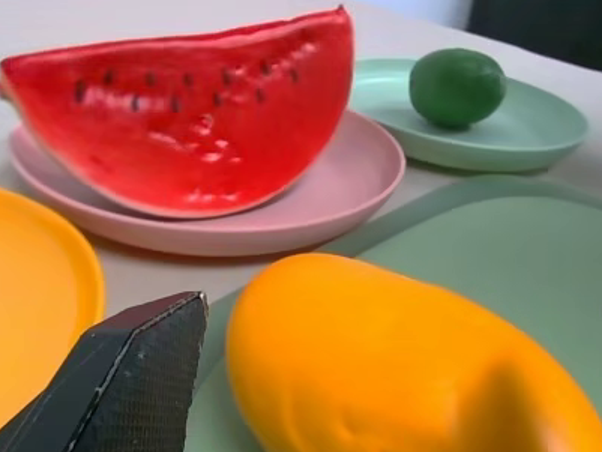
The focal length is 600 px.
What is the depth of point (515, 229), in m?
0.30
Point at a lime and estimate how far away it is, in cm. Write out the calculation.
Location: (455, 89)
Edges: (409, 89), (505, 89)
Size in pixels = 505 - 409 = 96 px
Physical size ~ 6.4 cm
Distance from the camera = focal length * physical size / size in pixels = 600 * 6.4 / 96 = 40.0 cm
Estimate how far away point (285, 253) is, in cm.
26.0
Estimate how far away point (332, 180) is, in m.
0.32
